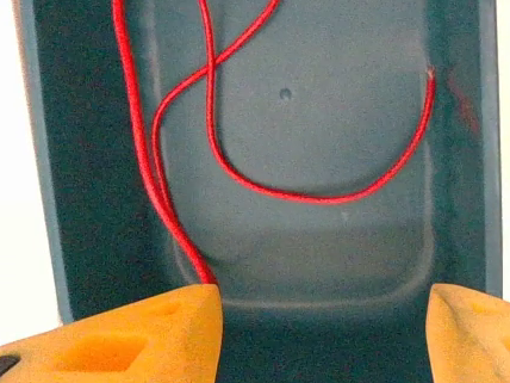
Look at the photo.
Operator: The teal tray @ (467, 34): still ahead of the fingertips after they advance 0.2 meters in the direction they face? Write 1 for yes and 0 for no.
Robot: 0
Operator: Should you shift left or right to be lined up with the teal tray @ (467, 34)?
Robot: right
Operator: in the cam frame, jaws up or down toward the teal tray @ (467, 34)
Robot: up
